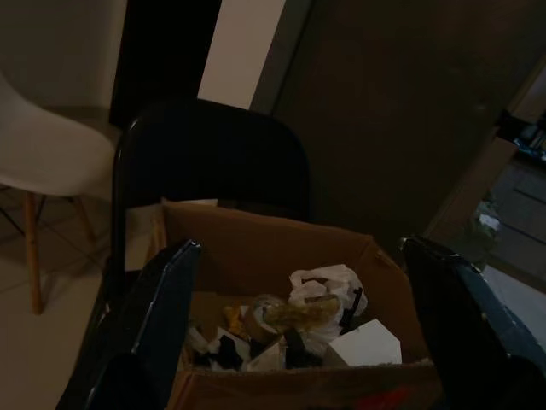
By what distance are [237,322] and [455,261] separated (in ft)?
1.601

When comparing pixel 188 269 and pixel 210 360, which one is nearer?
pixel 188 269

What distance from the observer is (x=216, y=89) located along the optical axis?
2.686ft

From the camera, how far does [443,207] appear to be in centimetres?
74.1

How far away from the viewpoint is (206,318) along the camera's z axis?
0.547 metres

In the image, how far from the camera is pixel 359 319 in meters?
0.588

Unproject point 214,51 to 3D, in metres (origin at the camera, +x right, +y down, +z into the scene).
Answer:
(-0.143, -0.353, 0.801)

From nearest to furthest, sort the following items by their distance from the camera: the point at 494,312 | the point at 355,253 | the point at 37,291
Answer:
the point at 494,312 < the point at 355,253 < the point at 37,291

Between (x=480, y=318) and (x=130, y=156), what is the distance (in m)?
0.532

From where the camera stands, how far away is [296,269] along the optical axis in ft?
2.054

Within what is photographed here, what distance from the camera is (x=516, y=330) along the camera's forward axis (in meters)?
0.066

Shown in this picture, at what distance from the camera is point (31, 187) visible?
2.584 feet

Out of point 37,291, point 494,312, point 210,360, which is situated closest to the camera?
point 494,312

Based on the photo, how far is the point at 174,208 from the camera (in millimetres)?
509

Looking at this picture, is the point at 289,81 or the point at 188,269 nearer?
the point at 188,269

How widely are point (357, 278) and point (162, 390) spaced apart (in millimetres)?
533

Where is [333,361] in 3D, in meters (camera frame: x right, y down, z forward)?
(0.074, 0.203, 0.448)

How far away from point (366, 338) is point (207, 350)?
21.7 cm

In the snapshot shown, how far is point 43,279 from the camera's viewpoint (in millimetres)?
1174

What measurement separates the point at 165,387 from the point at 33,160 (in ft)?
3.153

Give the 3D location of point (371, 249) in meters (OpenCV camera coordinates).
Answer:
(0.177, 0.084, 0.647)

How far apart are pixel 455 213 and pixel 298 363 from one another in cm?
49.5

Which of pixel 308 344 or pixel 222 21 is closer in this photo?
pixel 308 344
